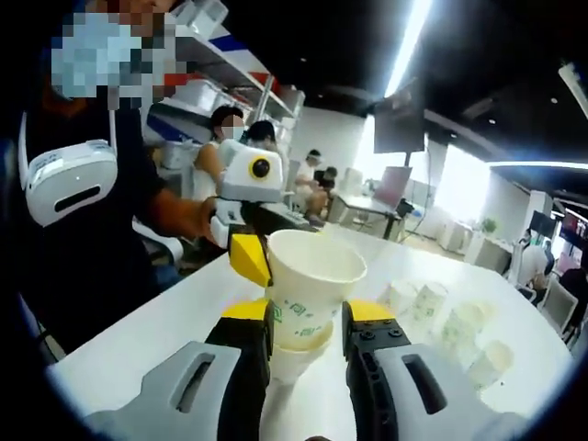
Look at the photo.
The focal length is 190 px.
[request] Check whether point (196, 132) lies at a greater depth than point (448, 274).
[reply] Yes.
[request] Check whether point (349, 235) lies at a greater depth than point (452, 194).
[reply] No.
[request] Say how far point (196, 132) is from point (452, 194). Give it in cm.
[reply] Estimated: 566.3 cm.
